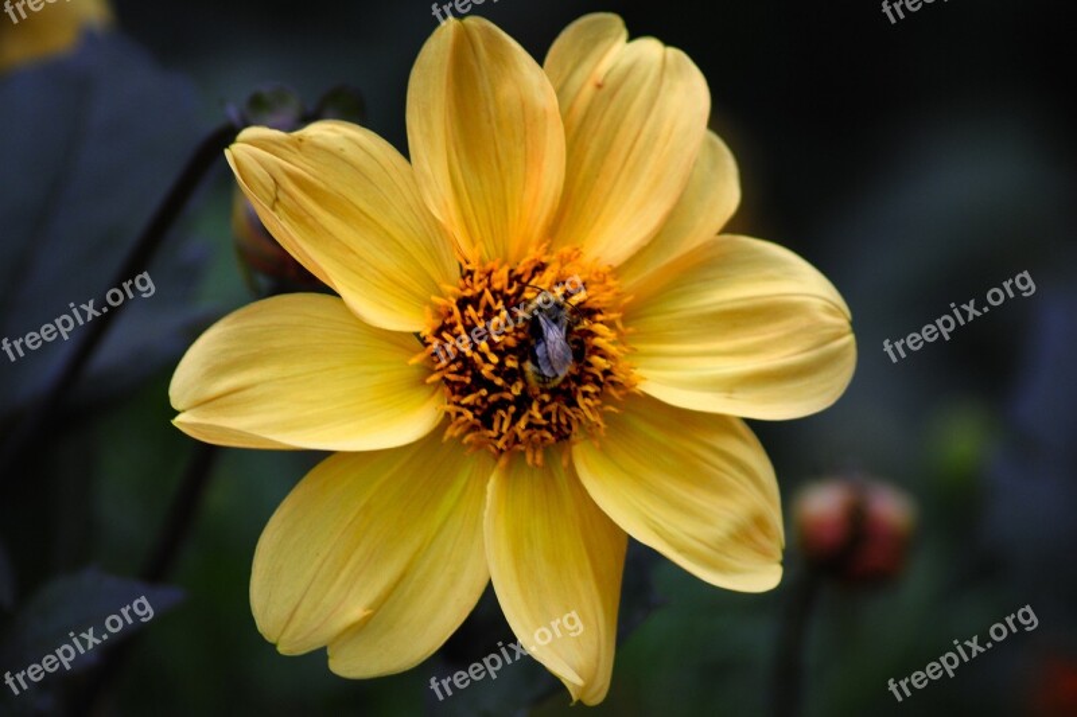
is the red flower bud seen at [854, 527] over 1.3 inches wide
No.
Any idea how wide the yellow dahlia flower seen at [510, 369] is? [inches] Roughly is fine. Number only.
4
Of the yellow dahlia flower seen at [510, 369] and the red flower bud seen at [854, 527], which has the smaller depth?
yellow dahlia flower
